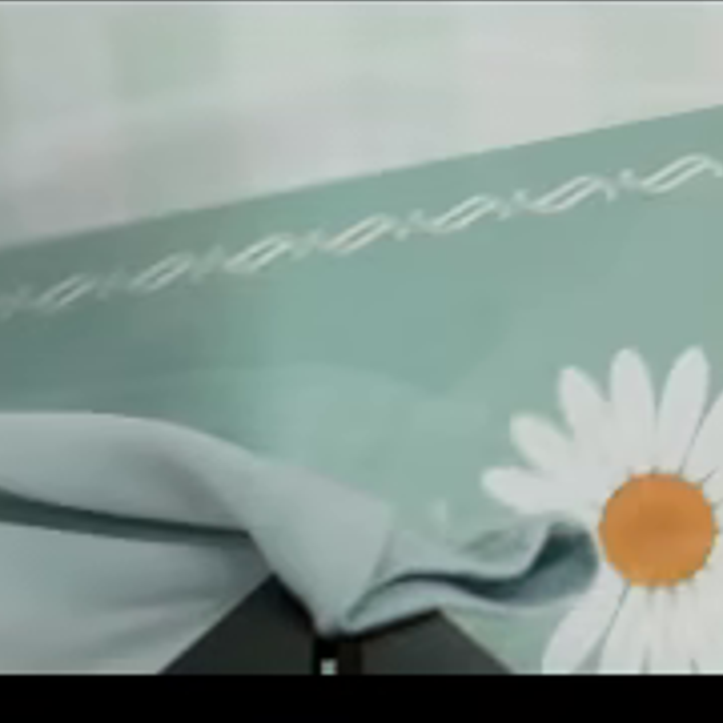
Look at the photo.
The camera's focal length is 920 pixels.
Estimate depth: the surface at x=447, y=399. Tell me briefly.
About 0.323 meters.
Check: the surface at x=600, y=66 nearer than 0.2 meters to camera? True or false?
False
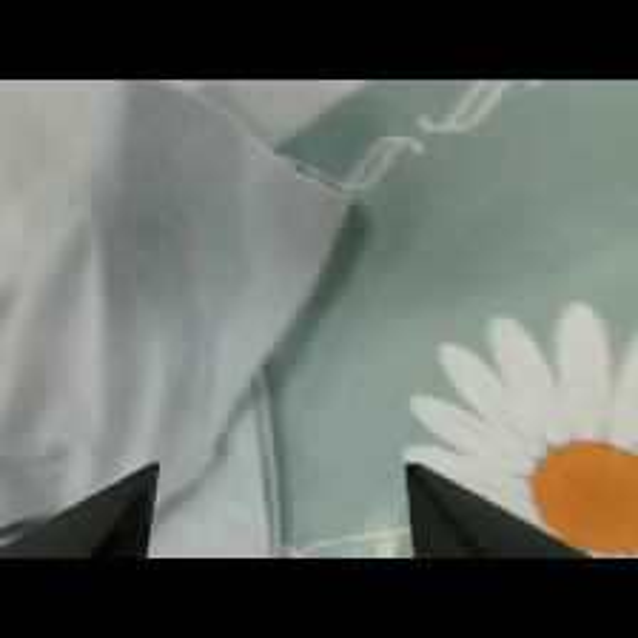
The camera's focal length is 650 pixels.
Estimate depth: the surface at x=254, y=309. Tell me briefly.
About 0.247 meters.
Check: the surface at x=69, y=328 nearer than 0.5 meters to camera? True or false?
True
